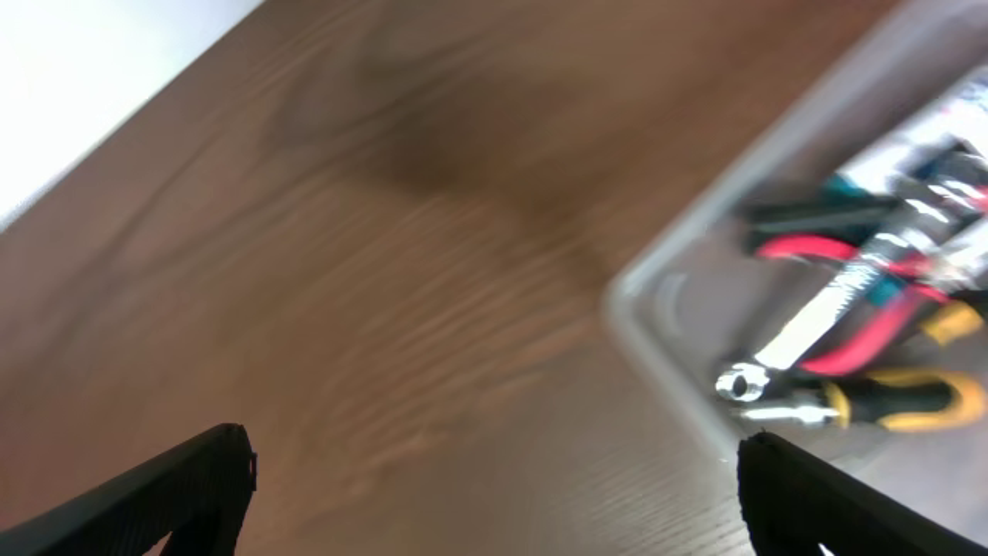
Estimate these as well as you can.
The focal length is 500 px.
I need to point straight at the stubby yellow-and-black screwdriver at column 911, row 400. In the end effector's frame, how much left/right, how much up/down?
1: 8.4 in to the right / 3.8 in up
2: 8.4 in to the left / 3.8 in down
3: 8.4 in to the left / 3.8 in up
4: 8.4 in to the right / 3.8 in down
4
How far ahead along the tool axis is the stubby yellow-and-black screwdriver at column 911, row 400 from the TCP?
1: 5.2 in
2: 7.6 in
1
